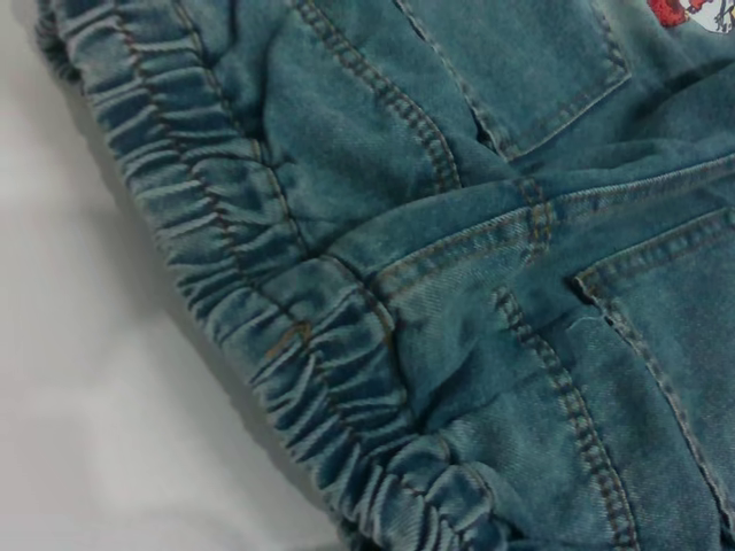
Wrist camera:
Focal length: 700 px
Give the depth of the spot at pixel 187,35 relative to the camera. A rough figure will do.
26 centimetres
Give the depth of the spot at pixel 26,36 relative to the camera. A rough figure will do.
25 centimetres
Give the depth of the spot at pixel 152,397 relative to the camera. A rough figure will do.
24 centimetres
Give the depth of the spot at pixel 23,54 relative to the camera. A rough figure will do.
25 centimetres
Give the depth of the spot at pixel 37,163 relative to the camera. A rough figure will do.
24 centimetres
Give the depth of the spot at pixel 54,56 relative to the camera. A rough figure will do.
25 centimetres
